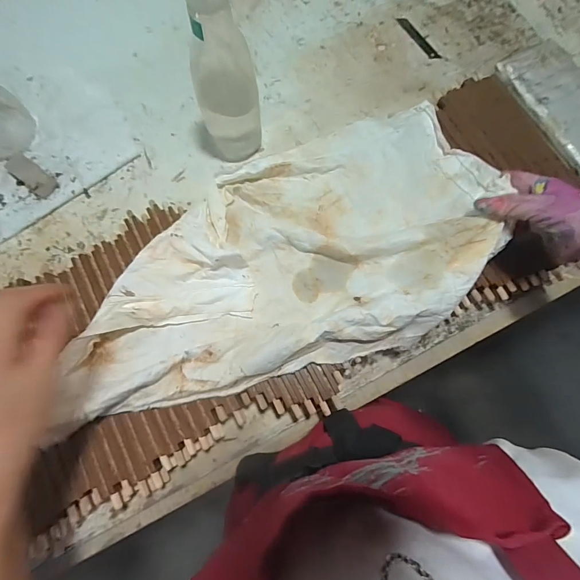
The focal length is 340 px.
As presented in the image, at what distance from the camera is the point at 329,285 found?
1.365 ft

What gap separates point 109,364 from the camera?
388mm

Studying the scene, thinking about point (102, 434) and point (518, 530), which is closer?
point (518, 530)

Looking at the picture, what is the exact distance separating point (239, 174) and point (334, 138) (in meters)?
0.142

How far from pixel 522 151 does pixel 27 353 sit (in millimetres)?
603

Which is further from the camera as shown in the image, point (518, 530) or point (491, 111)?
point (491, 111)

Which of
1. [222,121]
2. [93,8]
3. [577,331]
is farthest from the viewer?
[577,331]

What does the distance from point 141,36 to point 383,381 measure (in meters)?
0.669

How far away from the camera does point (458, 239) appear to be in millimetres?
380

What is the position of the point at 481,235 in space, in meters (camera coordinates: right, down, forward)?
(0.205, -0.058, 0.366)

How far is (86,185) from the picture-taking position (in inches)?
19.67

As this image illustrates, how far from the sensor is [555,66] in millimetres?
487

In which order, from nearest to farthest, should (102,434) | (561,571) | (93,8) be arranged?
(561,571) < (102,434) < (93,8)

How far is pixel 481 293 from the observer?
16.88 inches

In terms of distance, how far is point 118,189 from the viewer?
1.656 ft

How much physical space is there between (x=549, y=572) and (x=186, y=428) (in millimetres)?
328

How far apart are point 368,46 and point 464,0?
20.4 centimetres

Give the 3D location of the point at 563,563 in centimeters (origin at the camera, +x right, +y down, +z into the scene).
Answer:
(12.0, 12.0, 15.0)

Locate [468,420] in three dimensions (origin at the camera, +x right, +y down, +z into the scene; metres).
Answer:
(0.629, 0.459, 1.204)

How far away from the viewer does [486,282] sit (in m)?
0.420

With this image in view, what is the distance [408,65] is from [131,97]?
17.77 inches

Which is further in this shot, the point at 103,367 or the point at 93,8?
the point at 93,8

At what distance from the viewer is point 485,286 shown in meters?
0.422
